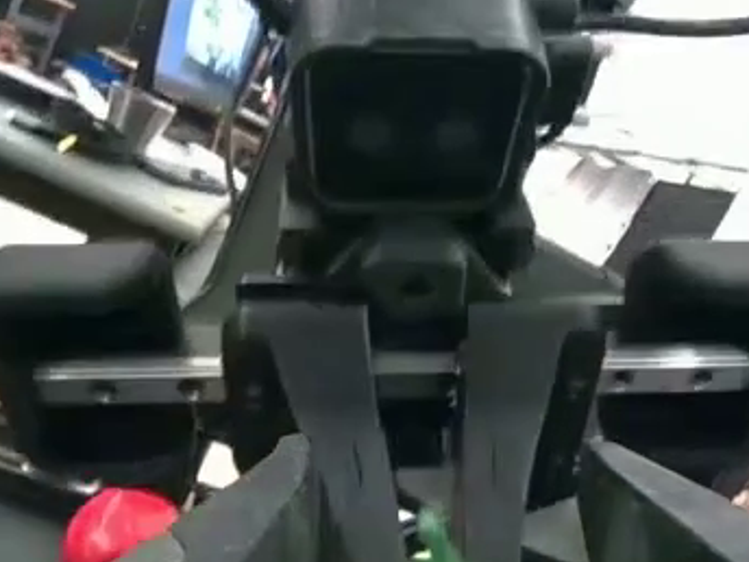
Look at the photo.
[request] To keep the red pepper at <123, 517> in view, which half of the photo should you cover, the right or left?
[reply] right
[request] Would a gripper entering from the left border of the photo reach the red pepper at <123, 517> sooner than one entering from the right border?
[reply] yes
